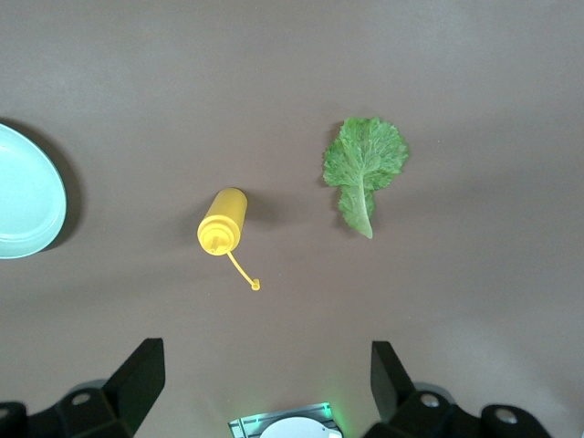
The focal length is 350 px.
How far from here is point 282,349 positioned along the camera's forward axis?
62.4 cm

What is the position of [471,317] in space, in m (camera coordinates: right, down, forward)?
(0.316, 0.173, 0.626)

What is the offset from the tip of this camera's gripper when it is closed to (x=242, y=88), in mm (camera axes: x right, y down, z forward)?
(-59, -237, 311)

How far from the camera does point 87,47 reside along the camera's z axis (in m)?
0.45

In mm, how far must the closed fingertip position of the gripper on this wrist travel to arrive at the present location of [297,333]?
472

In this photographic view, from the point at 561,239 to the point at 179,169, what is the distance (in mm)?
626

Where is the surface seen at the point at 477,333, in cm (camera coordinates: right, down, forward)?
(33.5, 20.6, 64.0)

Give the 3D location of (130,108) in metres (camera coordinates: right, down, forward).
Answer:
(-0.221, -0.152, 0.474)

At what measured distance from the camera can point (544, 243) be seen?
585mm

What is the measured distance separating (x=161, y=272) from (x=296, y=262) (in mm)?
215

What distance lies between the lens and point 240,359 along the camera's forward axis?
2.057 ft

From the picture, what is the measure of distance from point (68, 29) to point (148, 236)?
0.947 feet

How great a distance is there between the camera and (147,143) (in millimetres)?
491

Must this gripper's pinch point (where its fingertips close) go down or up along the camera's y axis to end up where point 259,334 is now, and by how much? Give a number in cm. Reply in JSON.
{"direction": "down", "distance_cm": 13.8}

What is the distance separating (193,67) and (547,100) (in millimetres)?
500

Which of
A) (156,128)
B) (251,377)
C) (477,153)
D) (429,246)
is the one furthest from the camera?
(251,377)

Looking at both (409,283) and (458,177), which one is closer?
(458,177)

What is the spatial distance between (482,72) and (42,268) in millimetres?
715

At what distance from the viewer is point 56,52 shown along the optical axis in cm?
44.6

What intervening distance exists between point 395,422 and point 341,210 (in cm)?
44.2

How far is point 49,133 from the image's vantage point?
47.9cm

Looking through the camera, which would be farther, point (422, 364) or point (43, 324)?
point (422, 364)

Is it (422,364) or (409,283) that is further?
(422,364)

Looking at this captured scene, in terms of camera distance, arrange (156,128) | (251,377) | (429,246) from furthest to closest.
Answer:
1. (251,377)
2. (429,246)
3. (156,128)

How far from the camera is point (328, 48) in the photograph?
0.47 m

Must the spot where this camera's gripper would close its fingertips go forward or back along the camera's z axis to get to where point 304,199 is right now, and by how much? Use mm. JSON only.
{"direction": "forward", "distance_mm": 370}

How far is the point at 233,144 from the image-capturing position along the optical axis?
49.9cm
